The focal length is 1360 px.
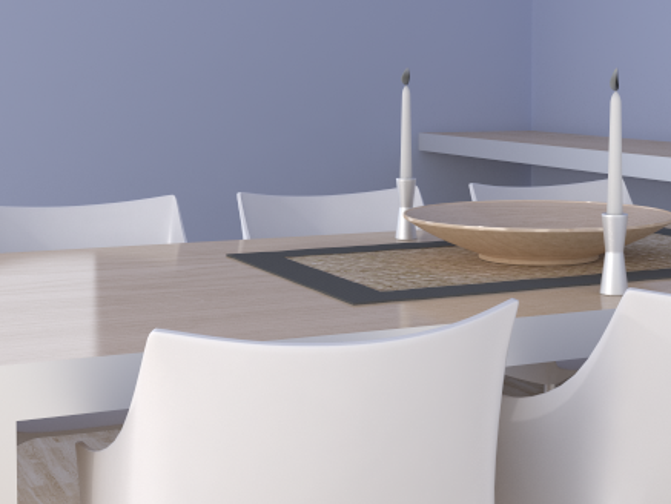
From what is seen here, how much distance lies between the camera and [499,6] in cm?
485

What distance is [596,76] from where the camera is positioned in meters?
4.53

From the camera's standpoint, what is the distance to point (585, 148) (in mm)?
3825

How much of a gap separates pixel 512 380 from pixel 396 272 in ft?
8.10

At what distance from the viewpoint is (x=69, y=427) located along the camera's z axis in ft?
8.53

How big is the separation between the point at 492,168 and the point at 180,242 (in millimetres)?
2192

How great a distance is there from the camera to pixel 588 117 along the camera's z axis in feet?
15.1

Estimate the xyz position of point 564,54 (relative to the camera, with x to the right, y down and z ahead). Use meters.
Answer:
(0.80, -0.69, 4.71)

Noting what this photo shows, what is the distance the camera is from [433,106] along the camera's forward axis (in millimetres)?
4796

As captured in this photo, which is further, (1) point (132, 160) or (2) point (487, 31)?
(2) point (487, 31)

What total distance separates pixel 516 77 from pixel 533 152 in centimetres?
92

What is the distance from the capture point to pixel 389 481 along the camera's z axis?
1538 millimetres

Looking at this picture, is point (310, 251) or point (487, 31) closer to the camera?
point (310, 251)

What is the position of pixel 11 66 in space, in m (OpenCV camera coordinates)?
(-0.99, -0.57, 4.25)

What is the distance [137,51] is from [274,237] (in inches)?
59.9

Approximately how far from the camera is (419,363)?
151cm

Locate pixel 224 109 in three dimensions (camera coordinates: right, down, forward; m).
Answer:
(-0.36, -0.47, 4.51)

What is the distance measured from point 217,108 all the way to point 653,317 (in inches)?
118

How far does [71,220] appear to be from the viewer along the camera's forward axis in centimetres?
294

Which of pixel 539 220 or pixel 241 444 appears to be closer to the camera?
pixel 241 444

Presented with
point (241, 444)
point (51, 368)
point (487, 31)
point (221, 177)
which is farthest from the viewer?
point (487, 31)

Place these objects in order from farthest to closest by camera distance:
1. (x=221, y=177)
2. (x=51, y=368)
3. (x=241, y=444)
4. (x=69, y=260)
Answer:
(x=221, y=177) → (x=69, y=260) → (x=51, y=368) → (x=241, y=444)

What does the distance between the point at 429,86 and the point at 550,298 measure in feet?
9.25
